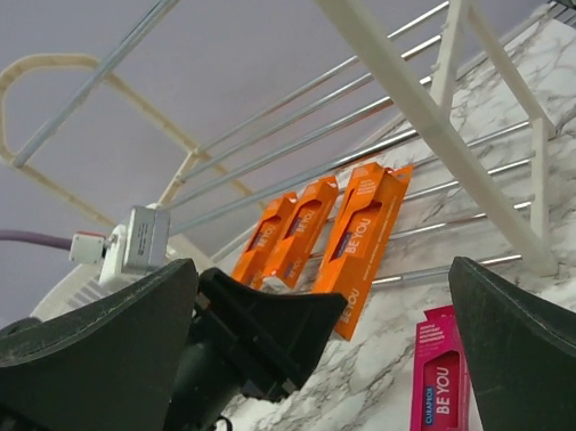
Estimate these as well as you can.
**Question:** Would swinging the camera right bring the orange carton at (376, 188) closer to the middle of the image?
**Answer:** Yes

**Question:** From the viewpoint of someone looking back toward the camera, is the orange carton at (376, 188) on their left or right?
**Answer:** Left

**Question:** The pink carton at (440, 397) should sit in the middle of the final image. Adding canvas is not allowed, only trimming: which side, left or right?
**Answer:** Left

